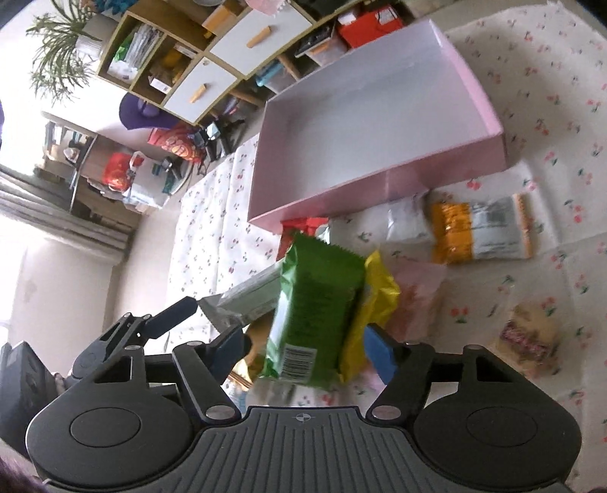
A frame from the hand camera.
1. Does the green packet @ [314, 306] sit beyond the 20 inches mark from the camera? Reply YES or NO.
NO
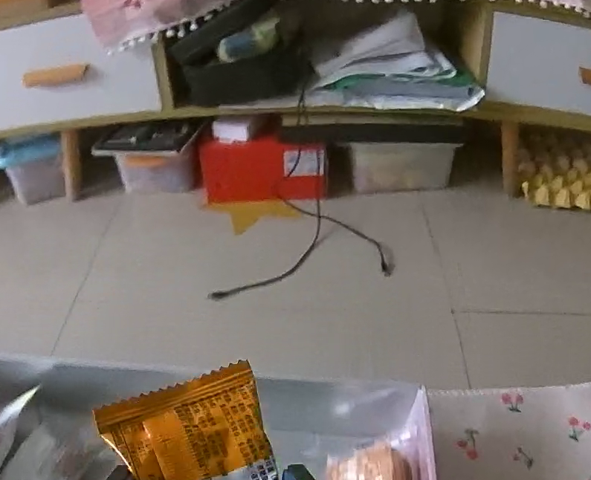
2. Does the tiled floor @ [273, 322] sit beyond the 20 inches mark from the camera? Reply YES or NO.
YES
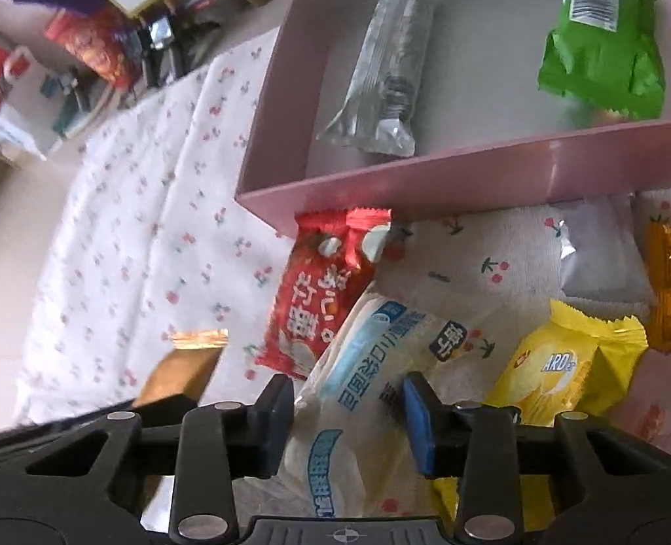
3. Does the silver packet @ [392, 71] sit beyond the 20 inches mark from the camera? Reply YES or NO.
NO
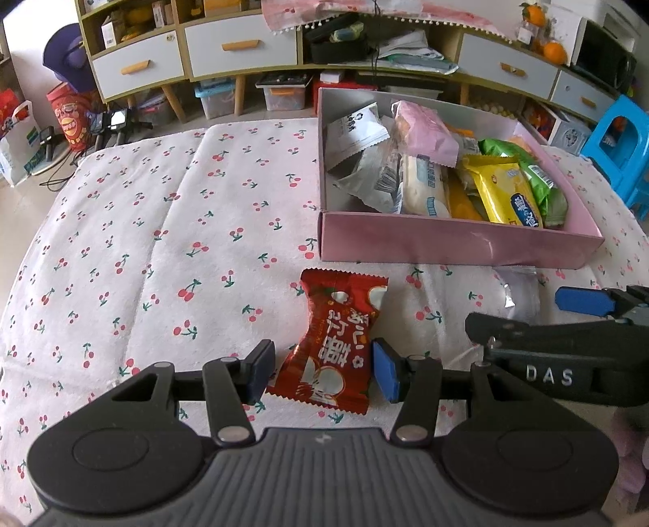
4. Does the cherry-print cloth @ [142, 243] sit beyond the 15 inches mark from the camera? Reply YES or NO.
NO
